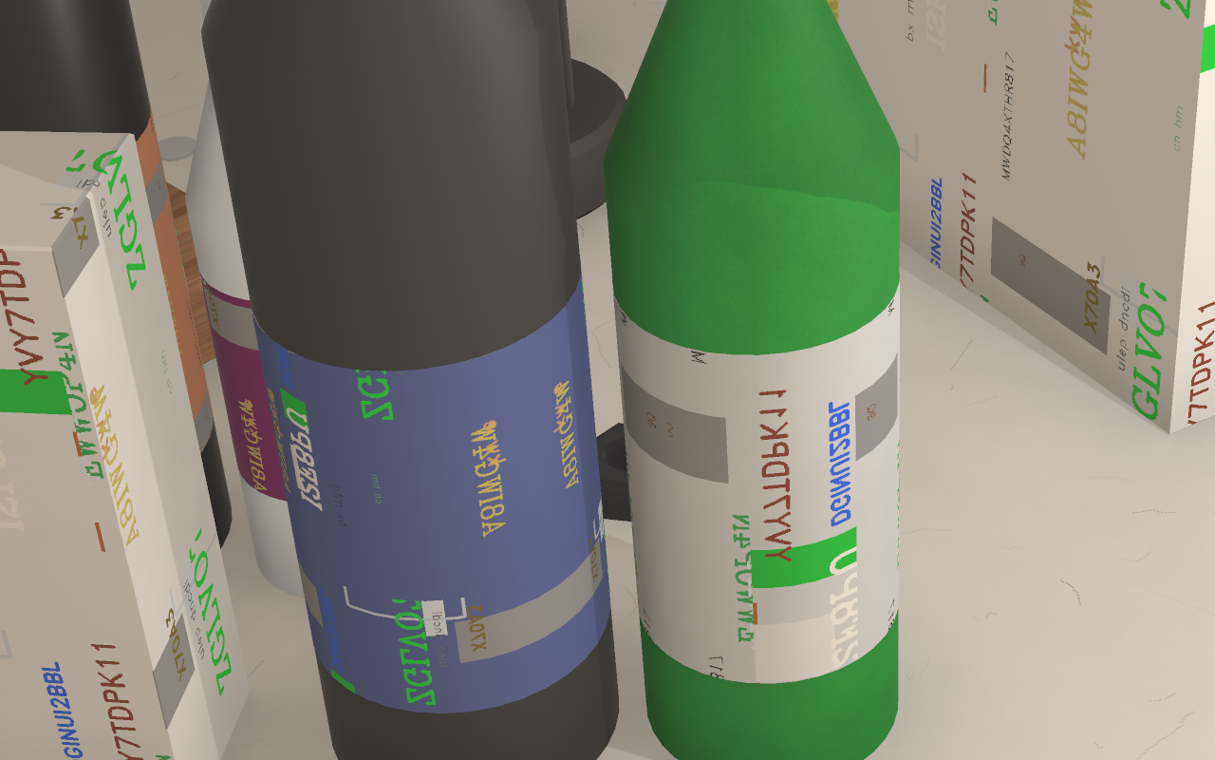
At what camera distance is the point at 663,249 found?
57.2 centimetres

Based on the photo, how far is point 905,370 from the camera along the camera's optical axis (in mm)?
834

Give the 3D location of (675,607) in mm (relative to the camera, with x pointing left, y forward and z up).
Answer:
(-19, 640, -63)

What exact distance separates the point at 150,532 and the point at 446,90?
0.165 m

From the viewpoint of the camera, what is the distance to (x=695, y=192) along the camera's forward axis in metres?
0.561

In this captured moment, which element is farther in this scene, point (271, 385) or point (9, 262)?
point (271, 385)

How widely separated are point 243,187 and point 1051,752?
11.27 inches

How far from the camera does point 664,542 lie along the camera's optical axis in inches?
24.77

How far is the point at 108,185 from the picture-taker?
0.588 metres

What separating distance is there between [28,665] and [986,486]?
1.053 ft

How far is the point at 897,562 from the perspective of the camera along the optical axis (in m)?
0.653

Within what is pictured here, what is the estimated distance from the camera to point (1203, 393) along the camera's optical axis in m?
0.788

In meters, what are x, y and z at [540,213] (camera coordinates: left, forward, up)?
(0.017, 0.572, 0.041)

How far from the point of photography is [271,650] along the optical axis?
72.9 cm

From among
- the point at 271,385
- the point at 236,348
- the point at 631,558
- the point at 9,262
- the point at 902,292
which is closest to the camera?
the point at 9,262

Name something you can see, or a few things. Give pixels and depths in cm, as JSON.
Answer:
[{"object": "coin", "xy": [177, 147], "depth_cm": 101.1}]

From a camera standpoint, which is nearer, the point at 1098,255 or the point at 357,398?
the point at 357,398

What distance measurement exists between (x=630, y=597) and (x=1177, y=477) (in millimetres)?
190
